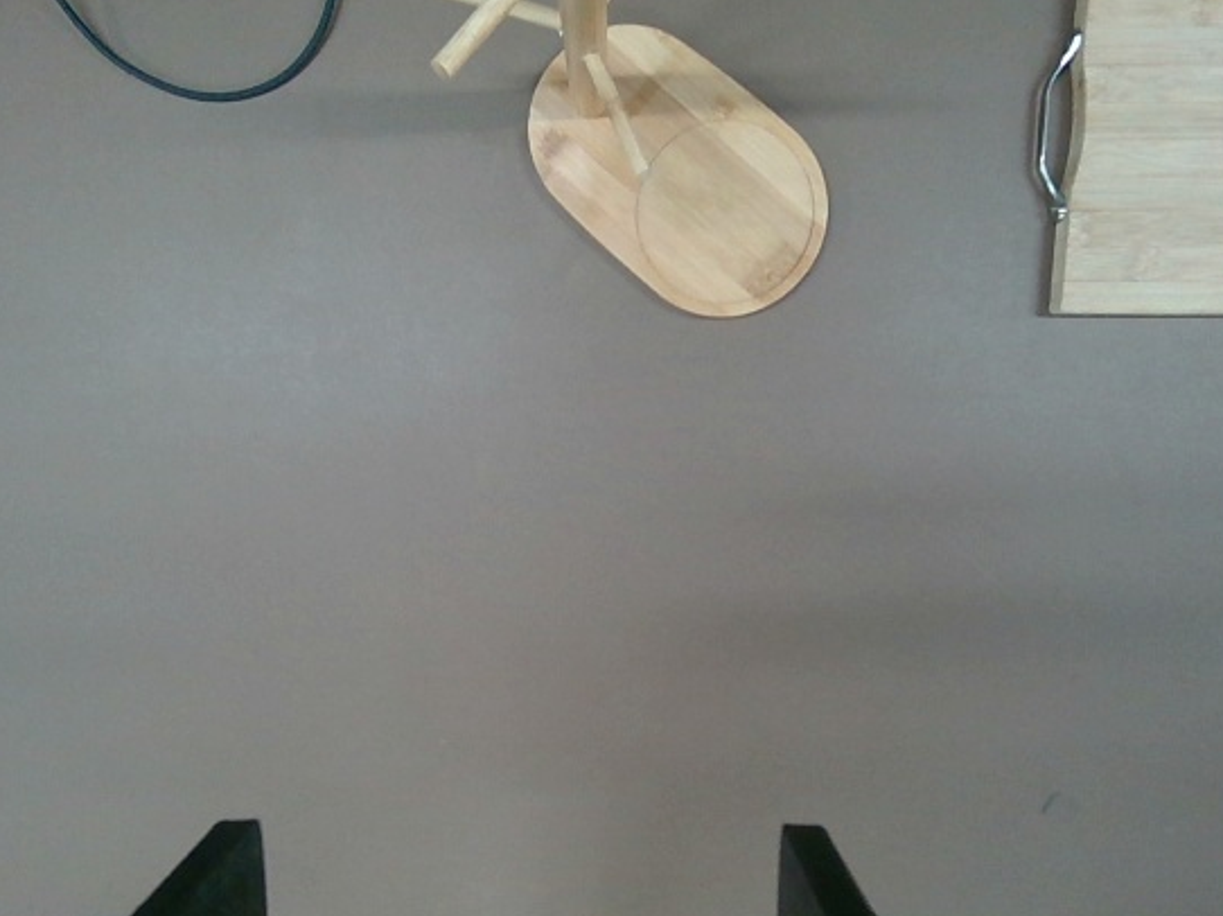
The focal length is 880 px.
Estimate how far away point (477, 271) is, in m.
0.607
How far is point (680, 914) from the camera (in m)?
0.682
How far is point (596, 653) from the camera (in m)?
0.649
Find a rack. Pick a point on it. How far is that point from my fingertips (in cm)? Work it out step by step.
Where the fingertips would meet: at (520, 875), depth ~ 16.4 cm
Rack: at (682, 174), depth ~ 58.3 cm
Ahead = object depth - fingertip depth = 58.3 - 16.4 = 41.9 cm
Right of the fingertips ~ 8.2 cm
Down from the fingertips ~ -30.9 cm
Total distance = sqrt(ahead**2 + right**2 + down**2) = sqrt(41.9**2 + 8.2**2 + (-30.9)**2) = 52.7 cm
